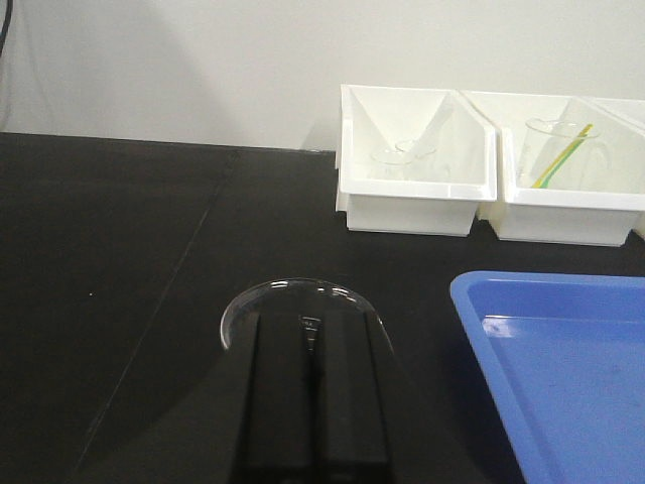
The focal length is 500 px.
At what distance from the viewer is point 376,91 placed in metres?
0.665

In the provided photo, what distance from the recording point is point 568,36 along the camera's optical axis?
2.223 ft

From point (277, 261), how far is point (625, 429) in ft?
0.956

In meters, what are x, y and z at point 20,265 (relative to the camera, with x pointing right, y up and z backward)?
(-0.261, -0.038, -0.448)

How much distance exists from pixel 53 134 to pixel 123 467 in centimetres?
82.0

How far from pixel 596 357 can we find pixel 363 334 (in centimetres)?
34.0

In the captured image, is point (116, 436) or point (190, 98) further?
point (190, 98)

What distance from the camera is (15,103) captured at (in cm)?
75.2

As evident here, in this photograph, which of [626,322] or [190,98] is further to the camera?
[190,98]

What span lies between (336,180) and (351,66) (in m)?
0.181

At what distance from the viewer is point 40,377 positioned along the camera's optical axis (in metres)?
0.332

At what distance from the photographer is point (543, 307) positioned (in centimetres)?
39.9

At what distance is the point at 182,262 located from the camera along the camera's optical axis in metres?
0.460

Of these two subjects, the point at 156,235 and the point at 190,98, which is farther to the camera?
the point at 190,98

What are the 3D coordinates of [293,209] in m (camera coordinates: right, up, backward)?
(-0.021, 0.015, -0.571)

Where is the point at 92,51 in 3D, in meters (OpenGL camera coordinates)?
(-0.315, 0.245, -0.714)

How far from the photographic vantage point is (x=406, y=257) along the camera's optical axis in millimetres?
483

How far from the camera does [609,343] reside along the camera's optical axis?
38.0cm

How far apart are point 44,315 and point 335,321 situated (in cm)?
36.1

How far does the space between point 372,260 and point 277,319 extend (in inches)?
14.71

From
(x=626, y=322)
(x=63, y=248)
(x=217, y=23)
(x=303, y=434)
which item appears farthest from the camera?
(x=217, y=23)

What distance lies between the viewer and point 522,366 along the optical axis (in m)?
0.356

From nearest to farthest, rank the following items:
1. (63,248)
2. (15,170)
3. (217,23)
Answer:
1. (63,248)
2. (15,170)
3. (217,23)
